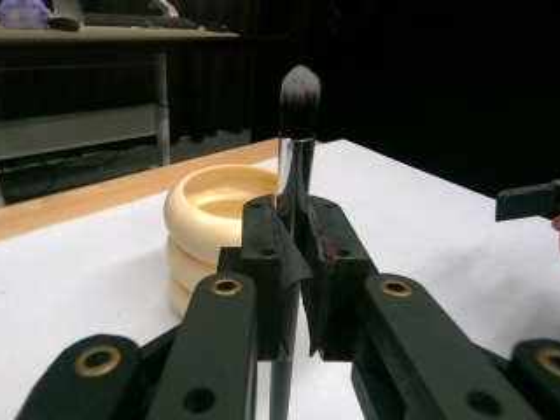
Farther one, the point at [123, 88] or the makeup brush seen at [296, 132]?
The point at [123, 88].
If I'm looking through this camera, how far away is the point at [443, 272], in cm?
37.6 cm.
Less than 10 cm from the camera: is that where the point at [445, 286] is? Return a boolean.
False
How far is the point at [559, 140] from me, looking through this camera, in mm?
988 mm.
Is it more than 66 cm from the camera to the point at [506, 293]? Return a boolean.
False
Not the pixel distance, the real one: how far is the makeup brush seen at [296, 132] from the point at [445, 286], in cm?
32.1 cm.
